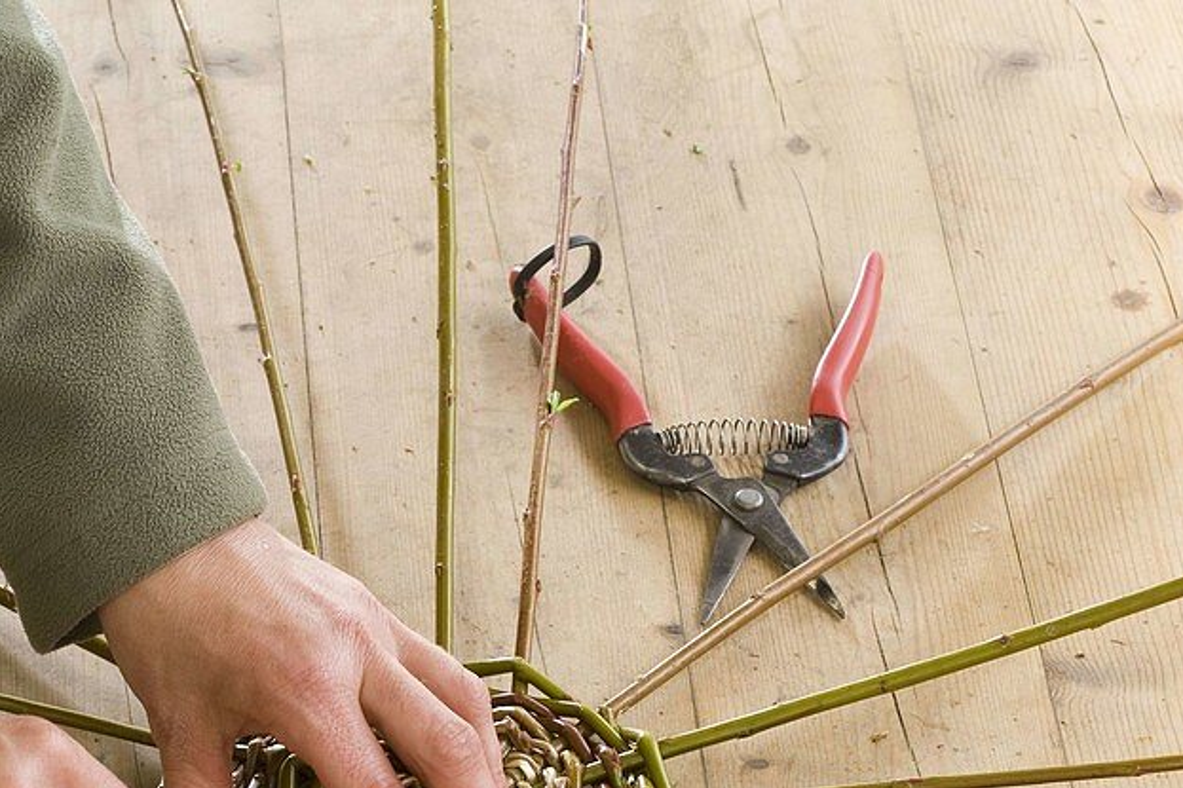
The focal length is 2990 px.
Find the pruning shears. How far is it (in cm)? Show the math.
Position in the image: (718, 437)
Edge pixels: (513, 299), (844, 608)
Apparent size = √((844 - 513)² + (608 - 299)²) = 453 px
True size ≈ 17.6 cm
Depth = focal length · true size / apparent size = 2990 · 17.6 / 453 = 116.2 cm
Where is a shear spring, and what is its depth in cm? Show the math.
Position in the image: (735, 437)
Edge pixels: (659, 437), (807, 435)
Apparent size = √((807 - 659)² + (437 - 435)²) = 148 px
True size ≈ 5.8 cm
Depth = focal length · true size / apparent size = 2990 · 5.8 / 148 = 117.2 cm
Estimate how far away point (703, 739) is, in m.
1.08
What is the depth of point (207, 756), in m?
1.05
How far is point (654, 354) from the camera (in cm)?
120.1
